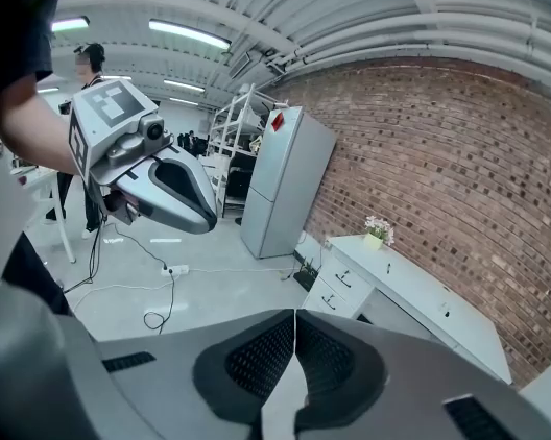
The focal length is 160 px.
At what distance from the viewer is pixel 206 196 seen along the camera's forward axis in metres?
0.17

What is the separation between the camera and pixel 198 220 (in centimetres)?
15.0

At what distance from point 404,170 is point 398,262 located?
74.9cm

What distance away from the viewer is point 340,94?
5.005ft

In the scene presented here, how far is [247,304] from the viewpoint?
114.9 centimetres

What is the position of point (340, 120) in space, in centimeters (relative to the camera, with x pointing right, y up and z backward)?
(70.1, 114.3, -153.5)

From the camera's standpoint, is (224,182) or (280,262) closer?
(280,262)

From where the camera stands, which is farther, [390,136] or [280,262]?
[280,262]

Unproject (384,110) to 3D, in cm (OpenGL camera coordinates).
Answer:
(97.4, 106.2, -110.9)

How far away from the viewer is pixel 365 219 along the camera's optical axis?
50.60 inches

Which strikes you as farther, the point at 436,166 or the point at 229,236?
the point at 229,236

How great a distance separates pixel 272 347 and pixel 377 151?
63.29 inches

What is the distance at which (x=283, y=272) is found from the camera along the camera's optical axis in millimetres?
1644

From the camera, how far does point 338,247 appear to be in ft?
2.63

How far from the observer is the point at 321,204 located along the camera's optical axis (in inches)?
68.73

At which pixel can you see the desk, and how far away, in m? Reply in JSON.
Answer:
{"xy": [413, 282], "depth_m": 0.623}

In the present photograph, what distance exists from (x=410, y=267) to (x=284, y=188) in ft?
4.04

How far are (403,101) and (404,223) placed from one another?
3.627 ft
